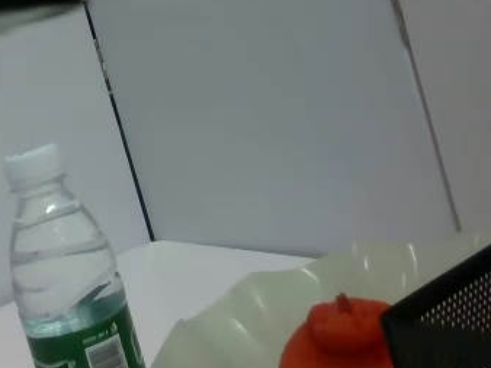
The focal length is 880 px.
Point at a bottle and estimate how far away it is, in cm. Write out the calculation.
Location: (69, 310)
Edge pixels: (14, 300), (118, 271)
Apparent size = √((118 - 14)² + (300 - 271)²) = 108 px
True size ≈ 5.9 cm
Depth = focal length · true size / apparent size = 880 · 5.9 / 108 = 48.1 cm
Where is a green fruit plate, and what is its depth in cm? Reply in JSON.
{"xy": [243, 332], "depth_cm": 52.8}
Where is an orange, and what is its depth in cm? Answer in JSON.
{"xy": [337, 346], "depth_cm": 42.1}
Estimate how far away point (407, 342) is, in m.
0.297
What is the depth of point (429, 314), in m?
0.320
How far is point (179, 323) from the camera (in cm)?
50.9
